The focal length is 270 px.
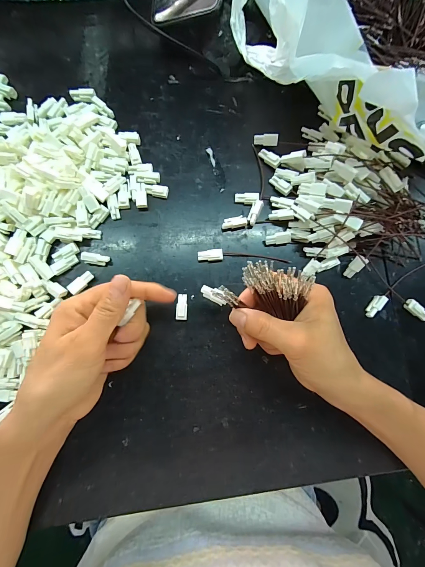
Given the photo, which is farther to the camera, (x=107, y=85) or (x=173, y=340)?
(x=107, y=85)

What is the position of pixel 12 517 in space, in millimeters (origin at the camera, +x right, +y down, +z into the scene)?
(-149, 174, 205)

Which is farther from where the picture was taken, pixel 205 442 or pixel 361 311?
pixel 361 311

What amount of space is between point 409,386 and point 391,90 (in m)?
0.26

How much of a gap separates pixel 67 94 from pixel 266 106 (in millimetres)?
216

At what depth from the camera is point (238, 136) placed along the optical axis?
0.999 ft

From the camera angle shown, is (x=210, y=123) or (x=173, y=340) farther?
(x=210, y=123)

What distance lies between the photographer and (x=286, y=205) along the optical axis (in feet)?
0.92

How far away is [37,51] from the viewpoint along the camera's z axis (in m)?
0.31

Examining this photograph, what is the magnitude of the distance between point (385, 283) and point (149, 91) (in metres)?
0.33

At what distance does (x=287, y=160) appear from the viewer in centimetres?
28.9

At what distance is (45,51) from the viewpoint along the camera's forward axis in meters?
0.31

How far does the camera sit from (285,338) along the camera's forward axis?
201 millimetres

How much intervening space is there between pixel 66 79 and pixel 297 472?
0.47 m

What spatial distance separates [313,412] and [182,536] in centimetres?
16.8

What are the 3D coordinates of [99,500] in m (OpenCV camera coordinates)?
(-0.103, 0.198, 0.251)

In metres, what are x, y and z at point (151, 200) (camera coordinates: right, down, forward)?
(-0.064, -0.088, 0.289)

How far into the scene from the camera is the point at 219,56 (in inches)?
11.85

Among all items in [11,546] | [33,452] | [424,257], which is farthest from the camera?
[424,257]

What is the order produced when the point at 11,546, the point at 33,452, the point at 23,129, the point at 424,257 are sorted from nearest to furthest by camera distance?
the point at 33,452 → the point at 11,546 → the point at 23,129 → the point at 424,257

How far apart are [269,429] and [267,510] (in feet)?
0.41

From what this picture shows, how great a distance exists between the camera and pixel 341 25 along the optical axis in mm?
244

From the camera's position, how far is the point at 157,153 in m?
0.30
